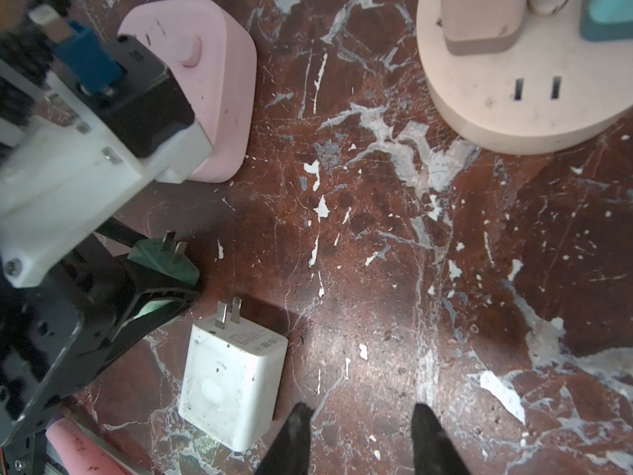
(1) Measuring sideways from the pink adapter at (185, 29), which edge of the frame, left or right, could a ruler reach only in the longest distance?
Solution: right
(2) If the image is read out row by row starting from the top, is the white adapter at (237, 352) reached before the pink adapter at (185, 29)?
Solution: no
